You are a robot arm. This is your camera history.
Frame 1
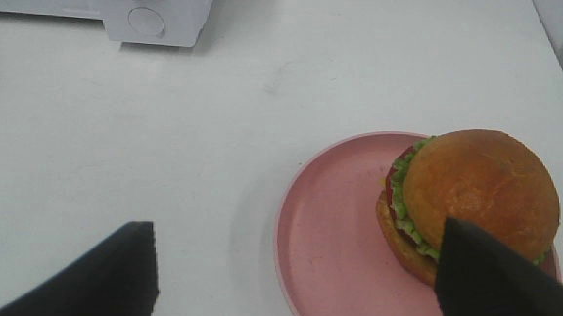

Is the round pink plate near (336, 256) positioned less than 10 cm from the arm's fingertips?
no
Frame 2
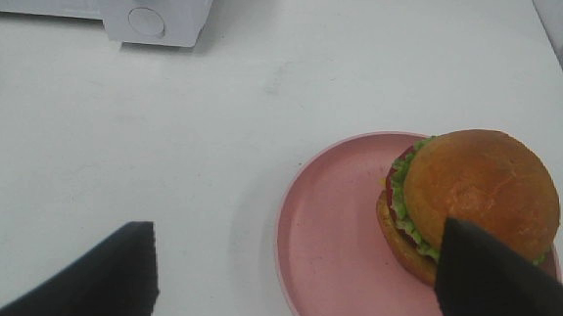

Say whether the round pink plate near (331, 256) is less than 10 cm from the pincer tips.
no
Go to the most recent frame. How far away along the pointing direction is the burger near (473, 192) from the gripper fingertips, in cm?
approx. 16.7 cm
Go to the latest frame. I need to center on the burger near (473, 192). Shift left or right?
right
